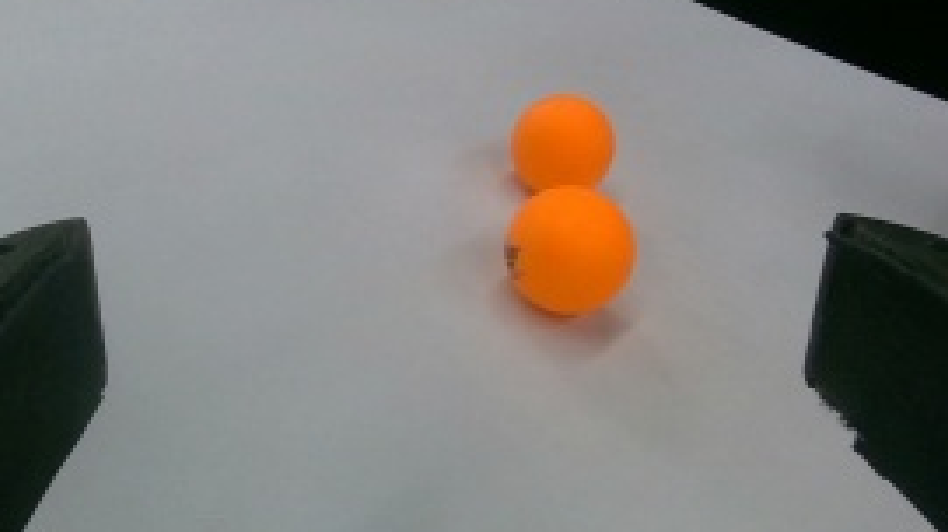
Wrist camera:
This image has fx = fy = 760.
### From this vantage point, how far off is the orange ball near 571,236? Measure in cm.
22.2cm

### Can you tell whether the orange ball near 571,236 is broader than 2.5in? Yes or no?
No

